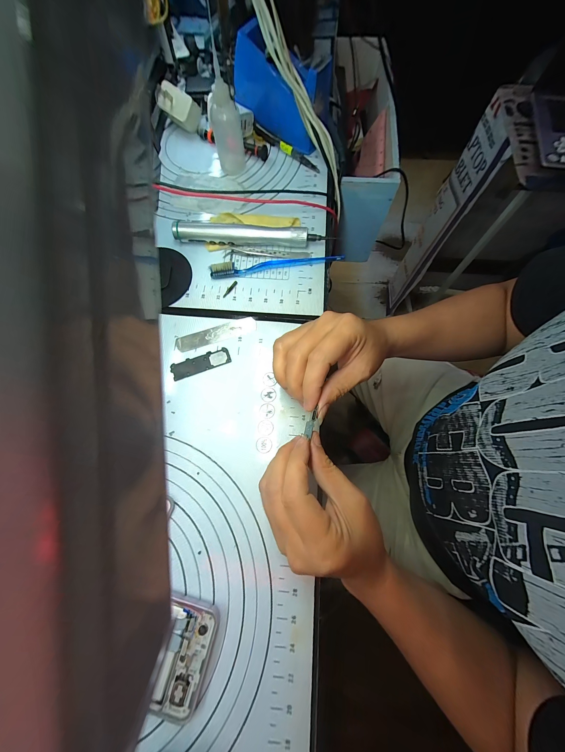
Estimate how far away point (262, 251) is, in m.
0.323
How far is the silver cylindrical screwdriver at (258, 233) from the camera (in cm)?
32.3
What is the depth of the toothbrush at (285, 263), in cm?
31.9
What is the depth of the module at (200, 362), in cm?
28.6
